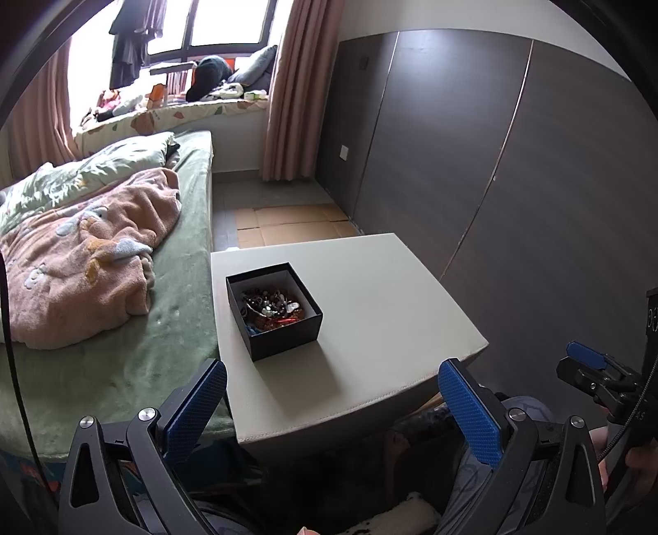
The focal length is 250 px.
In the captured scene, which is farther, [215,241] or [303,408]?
[215,241]

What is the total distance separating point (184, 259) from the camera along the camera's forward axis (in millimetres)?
430

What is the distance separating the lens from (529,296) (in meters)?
0.579

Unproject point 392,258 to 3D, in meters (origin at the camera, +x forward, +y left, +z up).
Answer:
(0.540, -0.134, 0.061)

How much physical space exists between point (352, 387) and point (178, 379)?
0.759ft

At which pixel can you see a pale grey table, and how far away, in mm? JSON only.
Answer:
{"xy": [378, 296], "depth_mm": 450}

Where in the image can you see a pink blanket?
(82,264)

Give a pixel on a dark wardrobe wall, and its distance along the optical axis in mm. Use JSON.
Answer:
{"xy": [535, 185], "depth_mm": 494}

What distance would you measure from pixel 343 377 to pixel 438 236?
765 mm

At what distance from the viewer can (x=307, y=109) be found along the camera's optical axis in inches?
55.66

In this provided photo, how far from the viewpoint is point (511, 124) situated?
492 millimetres

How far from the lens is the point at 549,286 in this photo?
511mm

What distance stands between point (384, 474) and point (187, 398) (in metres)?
0.707

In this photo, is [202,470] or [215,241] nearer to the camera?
[202,470]

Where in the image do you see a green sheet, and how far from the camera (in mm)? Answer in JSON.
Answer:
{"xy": [123, 350], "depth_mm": 272}

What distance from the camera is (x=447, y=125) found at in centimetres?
72.1

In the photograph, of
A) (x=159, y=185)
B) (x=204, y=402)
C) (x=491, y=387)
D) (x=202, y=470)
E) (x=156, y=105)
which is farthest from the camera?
(x=156, y=105)

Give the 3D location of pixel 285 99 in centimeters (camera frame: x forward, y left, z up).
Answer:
(127.5, 29.3, 119.2)

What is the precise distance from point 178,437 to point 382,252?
52.9 cm

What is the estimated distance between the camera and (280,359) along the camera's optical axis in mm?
328

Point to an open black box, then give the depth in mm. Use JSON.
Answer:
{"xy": [274, 310], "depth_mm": 353}

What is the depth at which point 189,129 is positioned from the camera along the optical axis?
4.141 feet
